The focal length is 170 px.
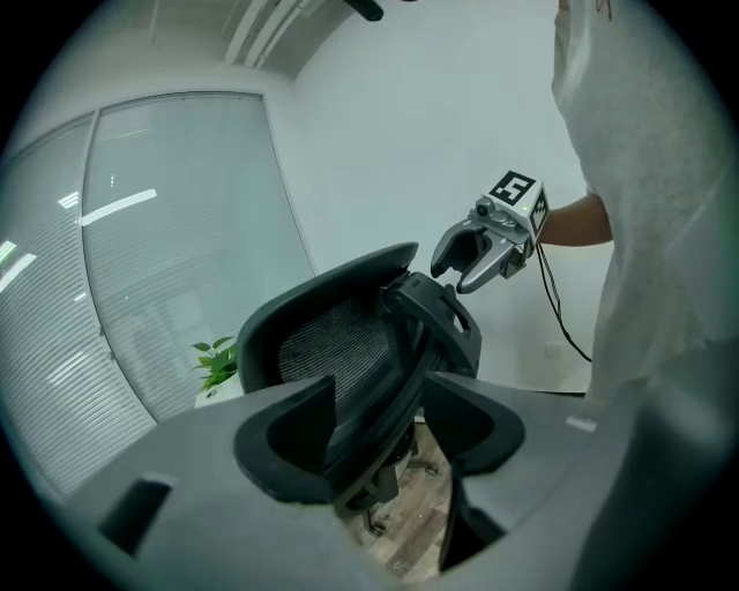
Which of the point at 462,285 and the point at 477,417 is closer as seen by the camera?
the point at 477,417

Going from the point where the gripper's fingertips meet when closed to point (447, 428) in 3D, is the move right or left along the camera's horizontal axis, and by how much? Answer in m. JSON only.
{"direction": "right", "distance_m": 0.038}

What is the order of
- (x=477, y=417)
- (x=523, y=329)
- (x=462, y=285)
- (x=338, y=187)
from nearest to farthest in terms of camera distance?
1. (x=477, y=417)
2. (x=462, y=285)
3. (x=523, y=329)
4. (x=338, y=187)

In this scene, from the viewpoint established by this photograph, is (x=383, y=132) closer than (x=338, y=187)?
Yes

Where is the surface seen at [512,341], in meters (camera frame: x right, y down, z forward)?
(0.667, 0.223, 0.679)

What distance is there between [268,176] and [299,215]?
34.0 cm

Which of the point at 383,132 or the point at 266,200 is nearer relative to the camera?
the point at 383,132

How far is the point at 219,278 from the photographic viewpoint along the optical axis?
709 millimetres

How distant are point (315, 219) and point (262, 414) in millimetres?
1082

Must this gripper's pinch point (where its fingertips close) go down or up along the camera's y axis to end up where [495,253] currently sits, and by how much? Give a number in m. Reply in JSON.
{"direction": "up", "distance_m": 0.105}

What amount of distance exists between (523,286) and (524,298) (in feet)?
0.176

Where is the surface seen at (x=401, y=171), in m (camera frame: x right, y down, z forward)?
(0.141, -0.575, 0.711)

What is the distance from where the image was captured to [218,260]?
2.316ft

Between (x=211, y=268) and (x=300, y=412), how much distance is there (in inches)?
38.61

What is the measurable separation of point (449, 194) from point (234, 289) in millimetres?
1130

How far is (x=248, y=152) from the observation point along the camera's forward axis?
0.785 m

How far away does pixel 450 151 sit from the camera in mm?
597

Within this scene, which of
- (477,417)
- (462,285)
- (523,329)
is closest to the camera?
(477,417)

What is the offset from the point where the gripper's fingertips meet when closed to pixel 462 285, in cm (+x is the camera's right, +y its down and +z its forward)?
(10.2, -6.4, 8.7)

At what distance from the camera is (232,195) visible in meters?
0.744

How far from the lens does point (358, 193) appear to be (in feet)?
2.701

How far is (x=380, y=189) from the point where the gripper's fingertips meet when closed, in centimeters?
87.3

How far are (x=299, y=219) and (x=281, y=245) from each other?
0.698 feet

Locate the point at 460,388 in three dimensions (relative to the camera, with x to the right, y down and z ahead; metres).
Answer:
(0.047, 0.050, 0.079)

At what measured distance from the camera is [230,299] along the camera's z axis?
29.18 inches

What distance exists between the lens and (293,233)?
3.331 feet

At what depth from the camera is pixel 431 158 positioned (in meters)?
0.649
